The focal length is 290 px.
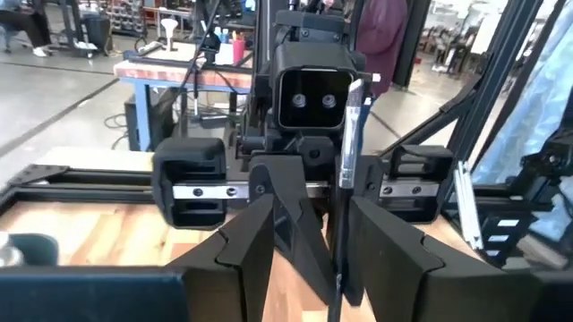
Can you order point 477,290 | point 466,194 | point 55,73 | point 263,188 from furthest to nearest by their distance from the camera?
1. point 55,73
2. point 466,194
3. point 263,188
4. point 477,290

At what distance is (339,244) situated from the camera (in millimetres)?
126

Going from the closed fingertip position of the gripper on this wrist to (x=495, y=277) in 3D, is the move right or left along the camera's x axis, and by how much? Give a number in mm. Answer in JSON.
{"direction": "right", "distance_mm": 20}

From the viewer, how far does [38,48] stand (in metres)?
4.165

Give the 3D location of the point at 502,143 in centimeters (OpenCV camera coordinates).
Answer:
(158.3, -14.5, 211.6)

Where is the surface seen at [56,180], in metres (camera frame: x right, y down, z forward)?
(-0.385, 0.028, 0.476)

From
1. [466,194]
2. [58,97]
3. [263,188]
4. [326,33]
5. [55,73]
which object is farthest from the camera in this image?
[55,73]

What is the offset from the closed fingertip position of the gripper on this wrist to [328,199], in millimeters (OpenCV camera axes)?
(15, 4, 72)

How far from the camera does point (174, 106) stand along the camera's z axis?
92.53 inches

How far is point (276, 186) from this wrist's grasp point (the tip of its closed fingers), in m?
0.049

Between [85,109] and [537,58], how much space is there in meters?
3.974

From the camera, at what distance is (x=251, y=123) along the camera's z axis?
1.051 ft

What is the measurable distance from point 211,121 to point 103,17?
342.3cm

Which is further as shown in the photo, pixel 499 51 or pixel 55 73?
pixel 55 73

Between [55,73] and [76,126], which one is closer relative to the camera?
[76,126]

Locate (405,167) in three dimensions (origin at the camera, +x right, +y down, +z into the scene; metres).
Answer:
(0.079, 0.003, 0.195)

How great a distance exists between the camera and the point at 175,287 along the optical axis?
0.034 metres

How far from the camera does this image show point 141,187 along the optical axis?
1.622 ft

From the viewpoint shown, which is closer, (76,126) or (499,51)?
(499,51)

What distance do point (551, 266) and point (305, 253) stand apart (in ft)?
7.559

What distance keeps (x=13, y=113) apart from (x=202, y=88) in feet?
8.170

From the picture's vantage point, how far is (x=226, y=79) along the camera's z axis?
138.9 centimetres

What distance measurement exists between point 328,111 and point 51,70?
201.82 inches

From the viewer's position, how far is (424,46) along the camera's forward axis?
522.5 cm

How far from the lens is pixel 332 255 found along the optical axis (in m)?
0.129

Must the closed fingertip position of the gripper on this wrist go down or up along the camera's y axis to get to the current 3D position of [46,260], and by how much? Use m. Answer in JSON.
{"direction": "down", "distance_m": 0.077}

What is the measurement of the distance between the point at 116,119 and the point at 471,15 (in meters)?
5.290
